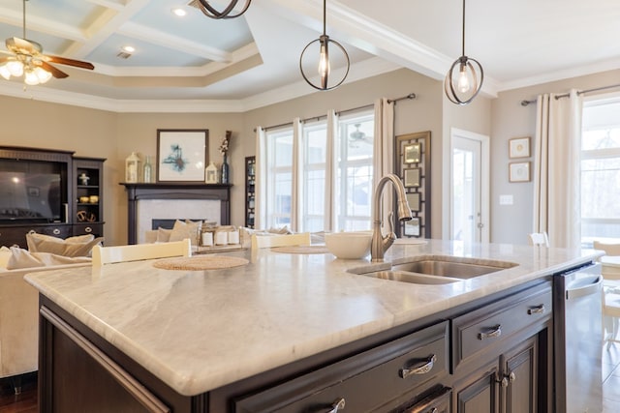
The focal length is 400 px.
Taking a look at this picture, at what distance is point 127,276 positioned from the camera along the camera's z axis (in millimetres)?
1394

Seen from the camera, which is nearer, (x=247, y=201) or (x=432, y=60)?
(x=432, y=60)

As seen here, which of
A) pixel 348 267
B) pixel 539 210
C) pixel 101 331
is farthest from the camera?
pixel 539 210

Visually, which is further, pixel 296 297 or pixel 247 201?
pixel 247 201

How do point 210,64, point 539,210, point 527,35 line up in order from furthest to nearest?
1. point 210,64
2. point 539,210
3. point 527,35

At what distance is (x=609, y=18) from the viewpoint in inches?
133

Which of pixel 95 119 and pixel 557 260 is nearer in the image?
pixel 557 260

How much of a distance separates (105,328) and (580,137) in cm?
517

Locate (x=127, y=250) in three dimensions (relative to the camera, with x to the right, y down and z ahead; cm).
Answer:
(-82, 20, 181)

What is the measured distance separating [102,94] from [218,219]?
278 cm

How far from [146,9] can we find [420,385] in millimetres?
4538

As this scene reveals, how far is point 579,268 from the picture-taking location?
6.56 ft

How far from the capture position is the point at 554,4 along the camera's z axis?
10.4ft

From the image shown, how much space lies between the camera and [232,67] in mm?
5617

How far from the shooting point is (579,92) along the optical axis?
4.52m

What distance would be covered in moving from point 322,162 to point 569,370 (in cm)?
439

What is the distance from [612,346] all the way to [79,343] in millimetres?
3959

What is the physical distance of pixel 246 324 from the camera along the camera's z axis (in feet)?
2.75

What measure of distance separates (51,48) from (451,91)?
5.41 m

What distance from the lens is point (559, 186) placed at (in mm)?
4633

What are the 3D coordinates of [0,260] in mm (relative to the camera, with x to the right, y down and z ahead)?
(-2114, 371, 2740)

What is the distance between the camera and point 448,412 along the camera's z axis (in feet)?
3.77

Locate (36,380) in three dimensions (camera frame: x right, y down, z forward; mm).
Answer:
(-1860, 1185, 2727)
